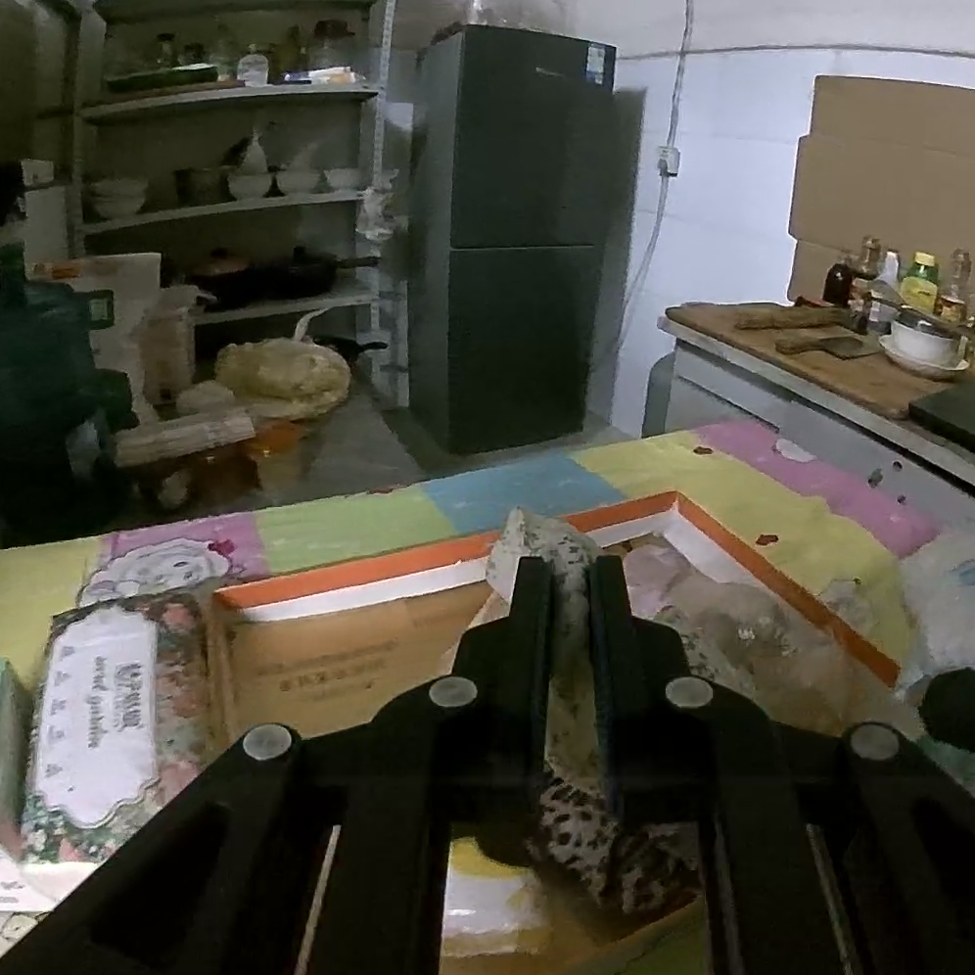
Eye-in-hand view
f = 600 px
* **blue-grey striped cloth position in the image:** not in view
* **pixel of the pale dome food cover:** not in frame
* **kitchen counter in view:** 1
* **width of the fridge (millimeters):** 712
